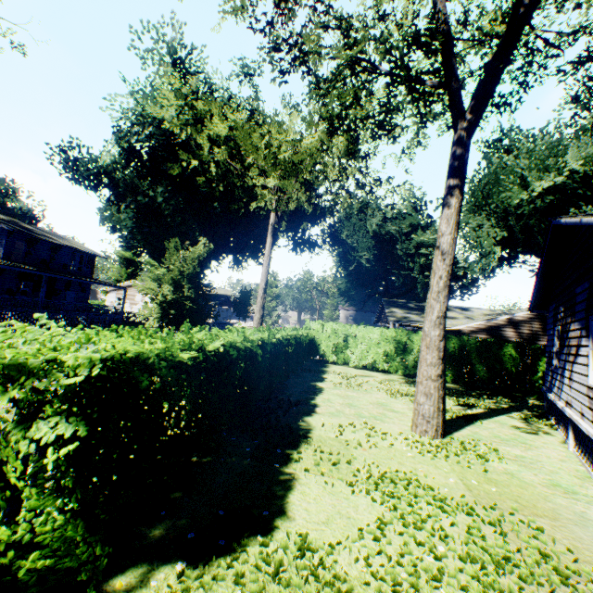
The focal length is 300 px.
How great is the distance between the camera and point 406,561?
348 cm

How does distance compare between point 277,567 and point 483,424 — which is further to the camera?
point 483,424

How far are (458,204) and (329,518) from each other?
8.24 meters

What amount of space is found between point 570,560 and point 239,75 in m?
41.9

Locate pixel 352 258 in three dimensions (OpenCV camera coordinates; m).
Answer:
(8.63, -5.77, 45.62)

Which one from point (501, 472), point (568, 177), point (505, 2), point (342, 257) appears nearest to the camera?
point (501, 472)

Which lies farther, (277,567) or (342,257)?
(342,257)

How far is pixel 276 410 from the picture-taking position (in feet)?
28.6

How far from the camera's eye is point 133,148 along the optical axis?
29375 millimetres

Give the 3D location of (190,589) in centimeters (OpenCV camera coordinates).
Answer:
(-98, 272, 275)

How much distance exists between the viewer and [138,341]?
3.12m

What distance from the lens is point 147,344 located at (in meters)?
3.16

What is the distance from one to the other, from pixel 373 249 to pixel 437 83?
40086 millimetres

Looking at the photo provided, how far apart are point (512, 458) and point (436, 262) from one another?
5174 millimetres

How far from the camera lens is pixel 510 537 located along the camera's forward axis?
13.5ft

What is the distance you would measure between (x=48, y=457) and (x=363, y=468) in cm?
506

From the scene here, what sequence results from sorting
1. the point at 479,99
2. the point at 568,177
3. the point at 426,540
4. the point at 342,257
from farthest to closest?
the point at 342,257 > the point at 568,177 > the point at 479,99 > the point at 426,540

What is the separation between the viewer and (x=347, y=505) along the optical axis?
445cm

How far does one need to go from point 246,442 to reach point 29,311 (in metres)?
28.9

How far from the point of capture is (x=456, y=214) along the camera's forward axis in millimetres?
8391

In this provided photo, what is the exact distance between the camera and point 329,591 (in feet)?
9.61

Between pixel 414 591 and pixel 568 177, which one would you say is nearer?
pixel 414 591

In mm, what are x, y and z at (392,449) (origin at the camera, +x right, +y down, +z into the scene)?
(2195, 3509, 6785)
